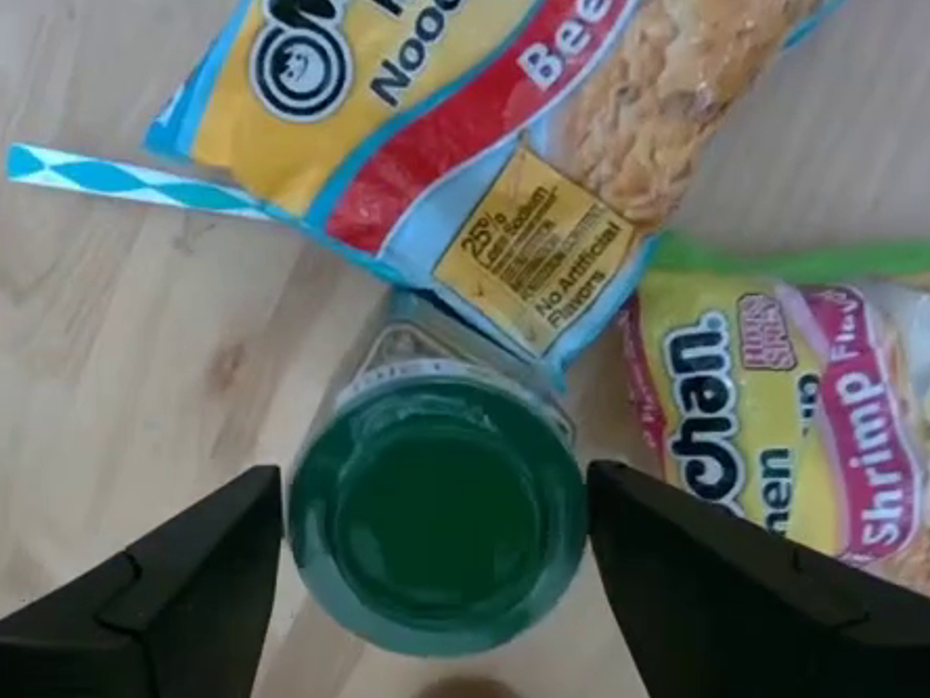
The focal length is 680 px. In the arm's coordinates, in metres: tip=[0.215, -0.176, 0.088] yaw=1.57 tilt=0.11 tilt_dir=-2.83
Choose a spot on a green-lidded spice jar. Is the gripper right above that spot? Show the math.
Green-lidded spice jar: at (438, 514)
Spot straight below the gripper: (428, 482)
Gap right in the picture ≈ 0.000 m
Gap up in the picture ≈ 0.005 m, ignoring height (the point only appears below the landing spot because of the viewpoint)
Picture right, in the arm's axes = (cos(yaw), sin(yaw)) = (cos(1.57), sin(1.57)) = (0.001, 1.000)
Picture up, in the arm's axes = (-sin(yaw), cos(yaw)) = (-1.000, 0.001)
Move = gap right × picture right + gap up × picture up = 0.000 × (0.001, 1.000) + 0.005 × (-1.000, 0.001) = (-0.005, 0.000) m
New position = tip + move = (0.215, -0.176) + (-0.005, 0.000) = (0.210, -0.176) m
Distance to move = √((-0.005)² + 0.000²) = 0.005 m
Lined up (within 0.02 m)? 0.005 < 0.02, so yes
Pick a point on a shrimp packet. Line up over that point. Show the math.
Shrimp packet: at (834, 453)
Spot straight below the gripper: (428, 482)
Gap right in the picture ≈ 0.091 m
Gap up in the picture ≈ -0.010 m, ignoring height (the point only appears above the landing spot because of the viewpoint)
Picture right, in the arm's axes = (cos(yaw), sin(yaw)) = (cos(1.57), sin(1.57)) = (0.001, 1.000)
Picture up, in the arm's axes = (-sin(yaw), cos(yaw)) = (-1.000, 0.001)
Move = gap right × picture right + gap up × picture up = 0.091 × (0.001, 1.000) + (-0.010) × (-1.000, 0.001) = (0.010, 0.091) m
New position = tip + move = (0.215, -0.176) + (0.010, 0.091) = (0.225, -0.085) m
Distance to move = √(0.010² + 0.091²) = 0.092 m
Already lined up (within 0.02 m)? 0.092 ≥ 0.02, so no
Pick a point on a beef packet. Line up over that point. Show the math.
Beef packet: at (530, 107)
Spot straight below the gripper: (428, 482)
Gap right in the picture ≈ 0.023 m
Gap up in the picture ≈ 0.063 m
Picture right, in the arm's axes = (cos(yaw), sin(yaw)) = (cos(1.57), sin(1.57)) = (0.001, 1.000)
Picture up, in the arm's axes = (-sin(yaw), cos(yaw)) = (-1.000, 0.001)
Move = gap right × picture right + gap up × picture up = 0.023 × (0.001, 1.000) + 0.063 × (-1.000, 0.001) = (-0.063, 0.023) m
New position = tip + move = (0.215, -0.176) + (-0.063, 0.023) = (0.152, -0.153) m
Distance to move = √((-0.063)² + 0.023²) = 0.067 m
Already lined up (within 0.02 m)? 0.067 ≥ 0.02, so no
